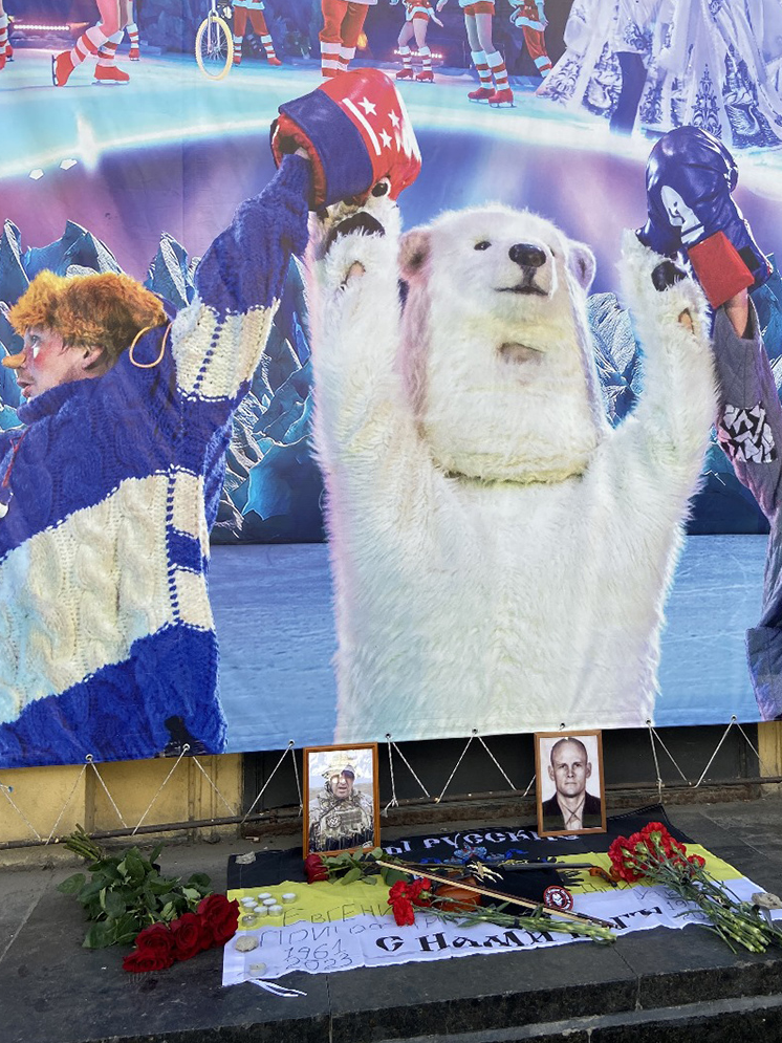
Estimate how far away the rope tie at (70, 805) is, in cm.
354.1
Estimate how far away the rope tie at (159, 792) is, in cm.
369.1
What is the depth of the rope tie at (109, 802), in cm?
363.8
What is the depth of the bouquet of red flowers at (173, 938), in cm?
278.7
